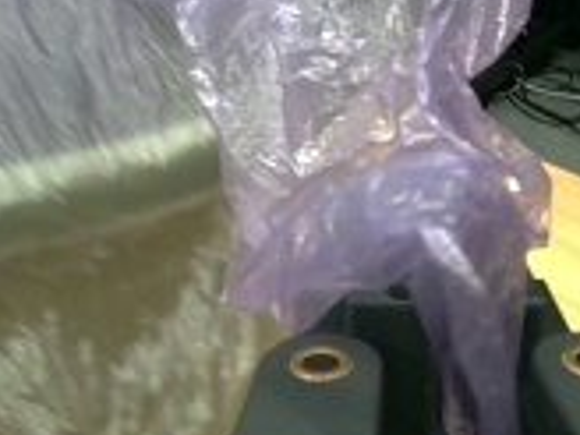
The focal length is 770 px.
In the actual world, the spot at x=503, y=383 is how far from the spot at x=302, y=415? Use inches.
approx 0.9 inches

At what distance from the camera does the spot at x=465, y=330 appear? Use inches.
Estimated at 3.2 inches.

If I'm looking through this camera, how far away is the spot at x=302, y=412? Use inches.
About 2.6 inches from the camera.

Estimate the camera's range to the spot at x=503, y=383. Use inches.
The spot at x=503, y=383 sits about 3.1 inches away.

Tell me the distance from the viewpoint to the spot at x=302, y=415. Use inches.
2.6 inches.

How far apart are the spot at x=355, y=344 and the spot at x=465, y=330 in real space, point to point? Use inches.
About 0.5 inches.

Is the spot at x=355, y=362 more distant from the camera than 1 inch? True or false?
True

From the camera, how far is the spot at x=355, y=344? Use inches.
Estimated at 3.0 inches.

